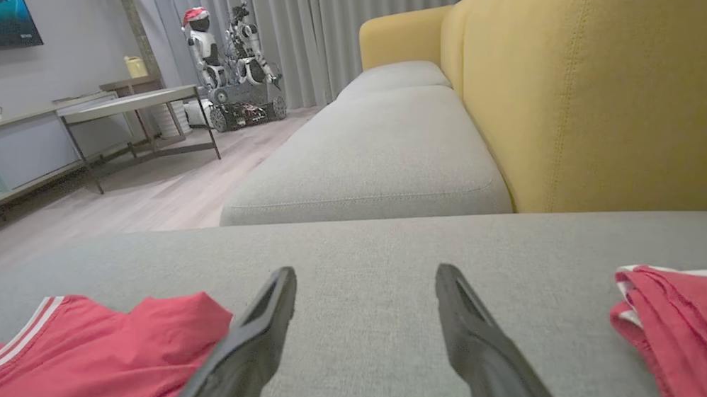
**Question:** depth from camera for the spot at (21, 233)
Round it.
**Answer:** around 1.69 m

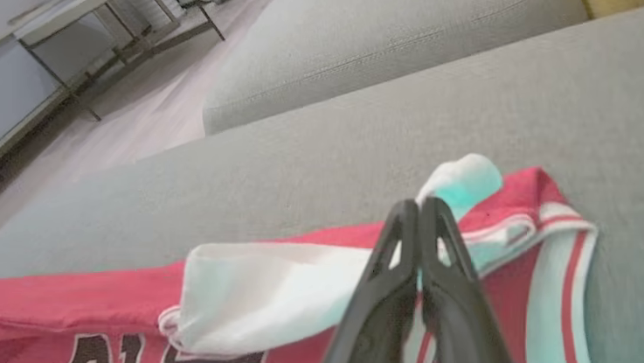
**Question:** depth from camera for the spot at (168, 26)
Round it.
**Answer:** around 3.22 m

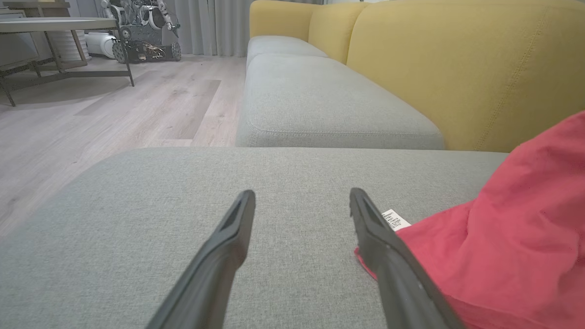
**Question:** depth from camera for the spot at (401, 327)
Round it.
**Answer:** around 0.06 m

